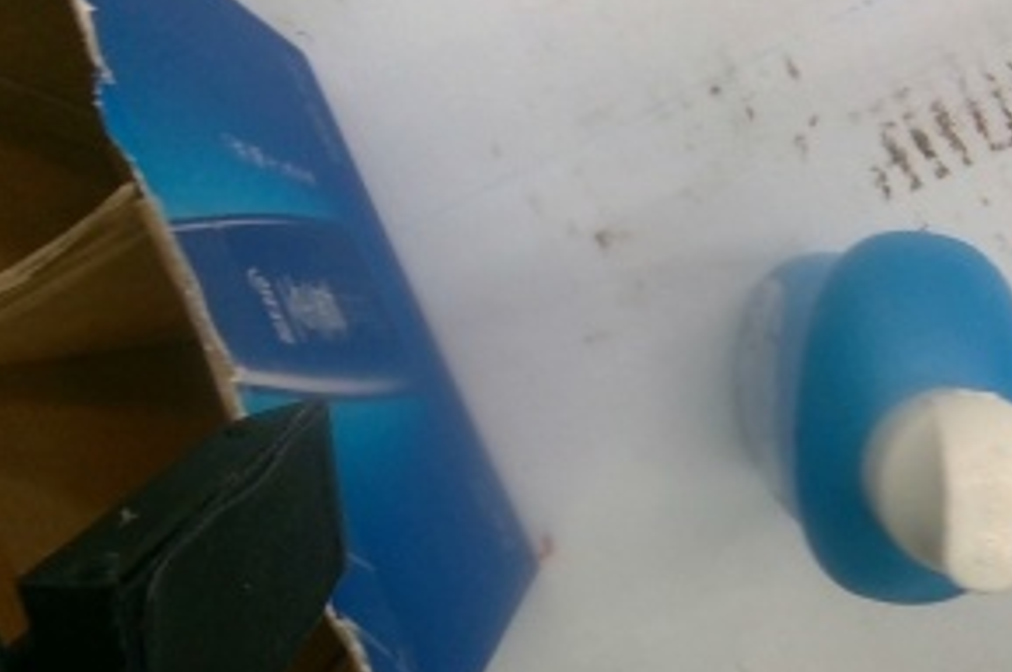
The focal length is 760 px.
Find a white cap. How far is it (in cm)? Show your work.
Pixel: (957, 470)
Edges: (937, 569), (973, 394)
Span in the image = √((973 − 937)² + (569 − 394)²) = 179 px
Real span ≈ 3.2 cm
Distance from the camera = focal length × real span / span in the image = 760 × 3.2 / 179 = 13.6 cm
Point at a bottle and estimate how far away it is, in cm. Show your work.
Pixel: (891, 393)
Edges: (859, 243), (928, 600)
Span in the image = √((928 − 859)² + (600 − 243)²) = 364 px
Real span ≈ 7.9 cm
Distance from the camera = focal length × real span / span in the image = 760 × 7.9 / 364 = 16.5 cm
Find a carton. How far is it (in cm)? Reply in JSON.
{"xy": [141, 285], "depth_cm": 21.8}
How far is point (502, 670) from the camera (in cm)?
34.4
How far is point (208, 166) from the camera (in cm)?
19.7
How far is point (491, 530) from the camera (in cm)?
29.5
